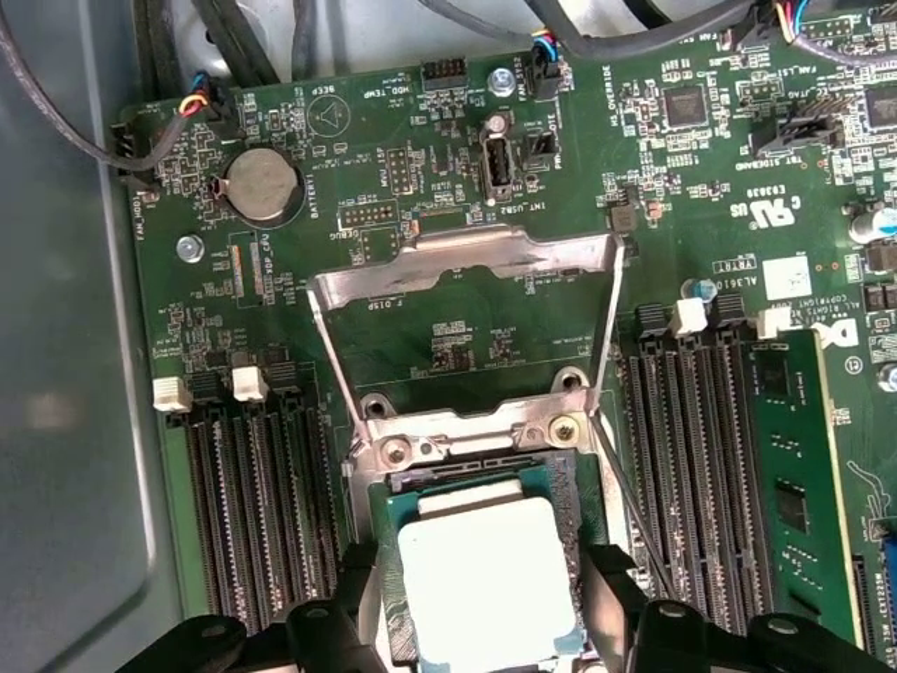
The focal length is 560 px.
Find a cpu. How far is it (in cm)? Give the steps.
Pixel: (487, 575)
Edge pixels: (409, 606), (567, 572)
Span in pixels = sqrt((567 - 409)^2 + (606 - 572)^2) = 162 px
Actual span: about 4.3 cm
Depth = focal length * actual span / span in pixels = 560 * 4.3 / 162 = 14.9 cm
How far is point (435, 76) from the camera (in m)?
0.154
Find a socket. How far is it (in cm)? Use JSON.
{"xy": [367, 464], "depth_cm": 15.4}
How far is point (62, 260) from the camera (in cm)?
13.2
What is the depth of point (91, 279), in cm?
14.2
